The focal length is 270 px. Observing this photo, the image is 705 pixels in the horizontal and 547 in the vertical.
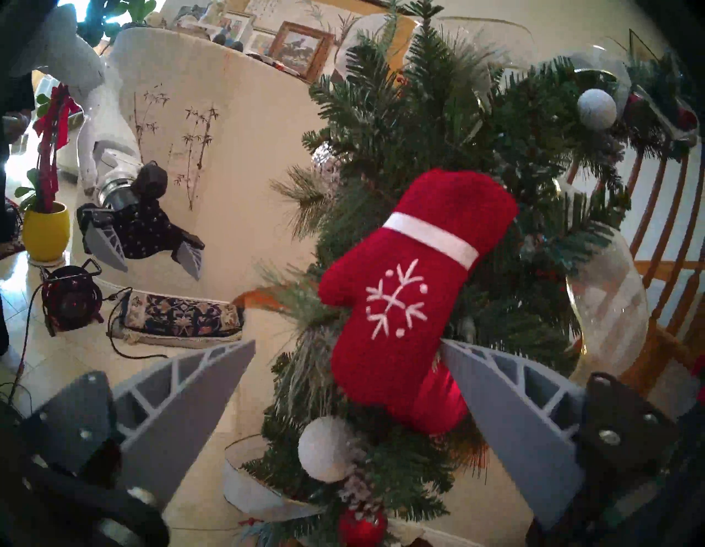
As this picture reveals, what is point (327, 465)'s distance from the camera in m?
0.247

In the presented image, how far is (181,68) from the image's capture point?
107.6cm

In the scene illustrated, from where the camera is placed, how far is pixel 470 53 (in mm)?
272

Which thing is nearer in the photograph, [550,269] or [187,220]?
[550,269]

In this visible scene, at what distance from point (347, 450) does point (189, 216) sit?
149.7 centimetres

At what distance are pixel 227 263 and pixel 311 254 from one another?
516mm

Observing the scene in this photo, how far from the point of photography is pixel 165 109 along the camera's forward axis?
3.702ft

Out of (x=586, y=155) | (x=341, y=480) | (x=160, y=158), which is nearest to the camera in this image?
(x=341, y=480)

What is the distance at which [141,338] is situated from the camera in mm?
1258

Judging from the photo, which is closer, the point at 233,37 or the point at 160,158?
the point at 160,158

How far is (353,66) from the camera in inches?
10.34

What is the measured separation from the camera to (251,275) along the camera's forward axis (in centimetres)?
166.9

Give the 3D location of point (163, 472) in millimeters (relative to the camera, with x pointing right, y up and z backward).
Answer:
(-46, -50, -55)

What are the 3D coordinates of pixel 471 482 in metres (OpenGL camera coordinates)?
(0.382, -0.651, -0.717)

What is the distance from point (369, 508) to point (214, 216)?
151.2cm

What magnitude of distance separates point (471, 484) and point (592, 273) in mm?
894

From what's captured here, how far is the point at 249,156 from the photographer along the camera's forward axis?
136.5cm
